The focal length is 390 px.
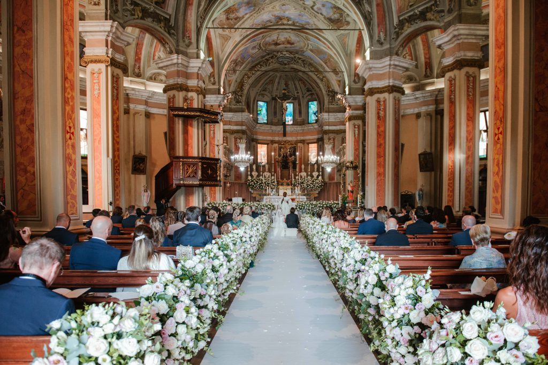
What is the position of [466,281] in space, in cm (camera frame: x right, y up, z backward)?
(172, -88, -345)

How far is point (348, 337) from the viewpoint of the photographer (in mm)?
4031

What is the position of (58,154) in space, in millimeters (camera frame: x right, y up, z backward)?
(-3176, 417, -5684)

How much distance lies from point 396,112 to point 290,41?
13040mm

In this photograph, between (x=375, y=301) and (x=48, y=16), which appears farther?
(x=48, y=16)

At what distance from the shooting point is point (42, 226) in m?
5.51

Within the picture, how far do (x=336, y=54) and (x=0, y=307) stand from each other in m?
23.3

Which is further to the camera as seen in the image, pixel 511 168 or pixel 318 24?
pixel 318 24

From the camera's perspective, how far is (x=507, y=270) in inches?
89.8

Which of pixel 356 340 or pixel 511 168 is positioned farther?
pixel 511 168

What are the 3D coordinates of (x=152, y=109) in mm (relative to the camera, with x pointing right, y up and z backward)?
(-5952, 3584, -18891)

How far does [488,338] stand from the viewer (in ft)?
5.77

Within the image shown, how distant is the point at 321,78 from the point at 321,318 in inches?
1011

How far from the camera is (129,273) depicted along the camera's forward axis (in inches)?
129

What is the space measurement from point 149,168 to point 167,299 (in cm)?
1758

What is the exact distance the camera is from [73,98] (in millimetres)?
6121

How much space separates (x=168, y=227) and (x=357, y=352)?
13.5ft

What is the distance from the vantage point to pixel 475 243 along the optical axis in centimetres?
387

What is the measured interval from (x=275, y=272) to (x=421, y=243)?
105 inches

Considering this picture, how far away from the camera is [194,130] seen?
14.6 m

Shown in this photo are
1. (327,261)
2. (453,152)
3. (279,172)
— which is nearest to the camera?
(327,261)

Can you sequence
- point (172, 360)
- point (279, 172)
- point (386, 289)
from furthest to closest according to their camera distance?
point (279, 172), point (386, 289), point (172, 360)

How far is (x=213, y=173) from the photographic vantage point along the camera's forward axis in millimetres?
13867
